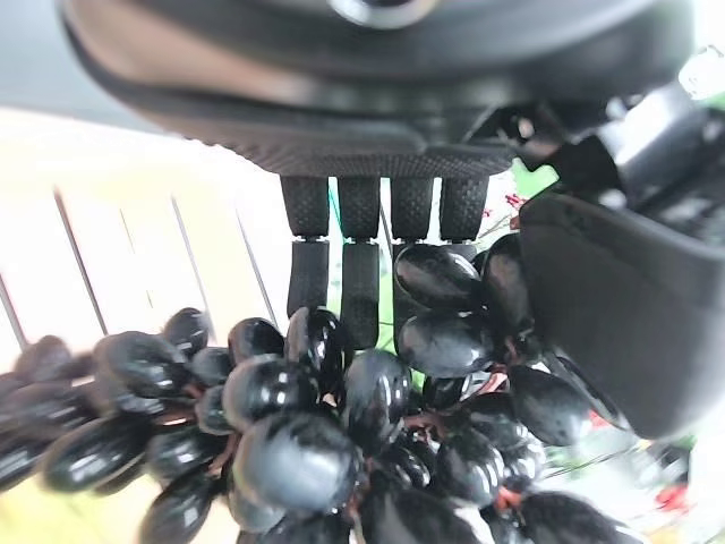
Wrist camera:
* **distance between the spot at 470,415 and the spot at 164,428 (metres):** 0.072
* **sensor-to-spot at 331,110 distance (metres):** 0.045
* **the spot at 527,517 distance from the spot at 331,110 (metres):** 0.091
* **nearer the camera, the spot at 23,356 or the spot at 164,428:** spot at 164,428
